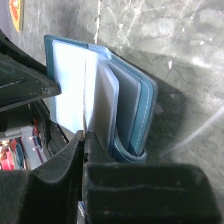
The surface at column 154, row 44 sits 0.123 m from the camera.
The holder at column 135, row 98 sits 0.126 m from the camera.
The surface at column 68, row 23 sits 0.218 m from the camera.
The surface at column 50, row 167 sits 0.082 m from the camera.
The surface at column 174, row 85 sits 0.117 m from the camera.
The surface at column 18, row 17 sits 0.395 m from the camera.
